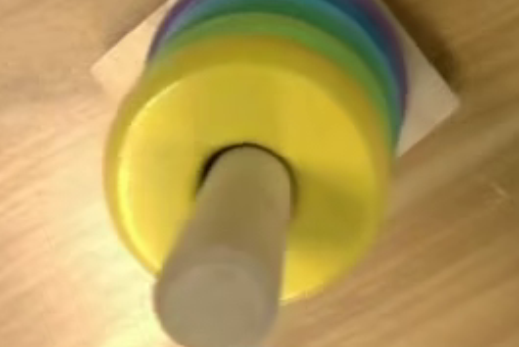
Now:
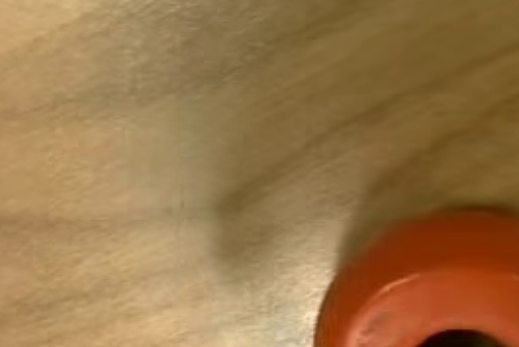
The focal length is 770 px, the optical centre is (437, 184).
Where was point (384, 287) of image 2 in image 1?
out of view
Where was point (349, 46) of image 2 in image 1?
out of view
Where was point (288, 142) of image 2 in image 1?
out of view
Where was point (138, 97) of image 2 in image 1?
out of view
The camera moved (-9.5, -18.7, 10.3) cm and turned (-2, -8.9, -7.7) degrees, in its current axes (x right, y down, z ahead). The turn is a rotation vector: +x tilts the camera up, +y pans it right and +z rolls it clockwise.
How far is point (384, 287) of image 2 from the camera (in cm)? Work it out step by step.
Match in image 1: out of view, so can't triangulate
Depth: about 10.4 cm
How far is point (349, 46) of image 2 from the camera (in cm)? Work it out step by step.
Match in image 1: out of view, so can't triangulate
Depth: about 11.2 cm
